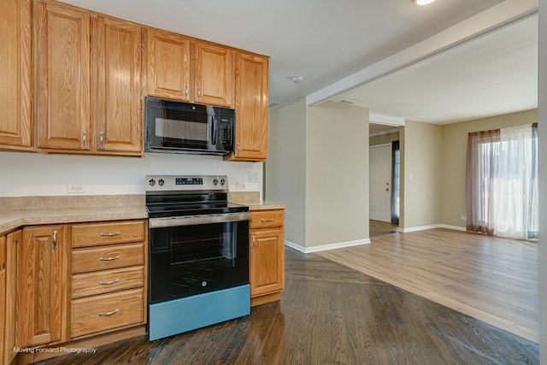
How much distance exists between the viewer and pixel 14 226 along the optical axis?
62.9 inches

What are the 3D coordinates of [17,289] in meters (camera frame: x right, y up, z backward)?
(-1.55, -0.65, -1.67)

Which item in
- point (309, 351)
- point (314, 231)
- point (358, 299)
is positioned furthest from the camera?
point (314, 231)

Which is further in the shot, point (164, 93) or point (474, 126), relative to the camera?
point (474, 126)

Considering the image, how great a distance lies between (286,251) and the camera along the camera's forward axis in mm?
4480

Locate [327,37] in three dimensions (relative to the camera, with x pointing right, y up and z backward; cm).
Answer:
(50, 133, -253)

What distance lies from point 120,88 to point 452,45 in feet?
9.24

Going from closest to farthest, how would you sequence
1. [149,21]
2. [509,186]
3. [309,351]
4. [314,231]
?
[309,351] → [149,21] → [314,231] → [509,186]

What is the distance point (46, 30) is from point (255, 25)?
156 cm

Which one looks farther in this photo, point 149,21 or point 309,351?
point 149,21

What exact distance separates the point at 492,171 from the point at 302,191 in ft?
13.8

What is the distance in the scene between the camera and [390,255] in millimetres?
4277

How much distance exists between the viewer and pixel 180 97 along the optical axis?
245 centimetres

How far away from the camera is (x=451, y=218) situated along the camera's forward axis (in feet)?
21.3

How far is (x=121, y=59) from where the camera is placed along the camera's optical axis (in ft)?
7.38

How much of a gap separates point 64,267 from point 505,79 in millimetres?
5152

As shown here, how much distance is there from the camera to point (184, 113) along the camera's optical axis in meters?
2.43

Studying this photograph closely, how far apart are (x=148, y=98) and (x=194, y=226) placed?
1.14 meters

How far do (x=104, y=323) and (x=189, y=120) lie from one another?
65.9 inches

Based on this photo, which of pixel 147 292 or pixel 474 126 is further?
pixel 474 126

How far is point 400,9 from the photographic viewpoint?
6.95ft

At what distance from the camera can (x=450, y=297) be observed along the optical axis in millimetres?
2770

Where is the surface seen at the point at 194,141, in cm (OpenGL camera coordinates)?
(-71, 37, -247)
